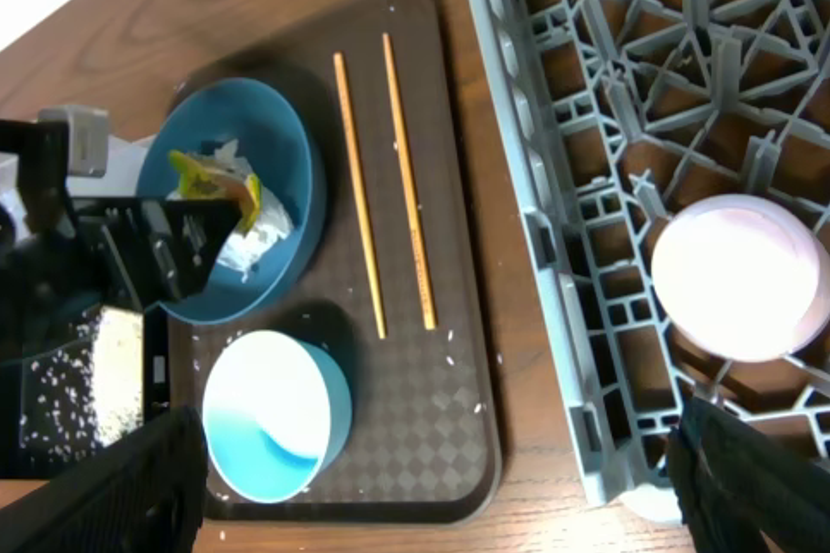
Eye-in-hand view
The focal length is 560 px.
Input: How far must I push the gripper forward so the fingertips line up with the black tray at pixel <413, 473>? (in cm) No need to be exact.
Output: 22
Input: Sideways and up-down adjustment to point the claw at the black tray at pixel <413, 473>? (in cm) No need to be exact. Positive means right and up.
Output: [-1, -24]
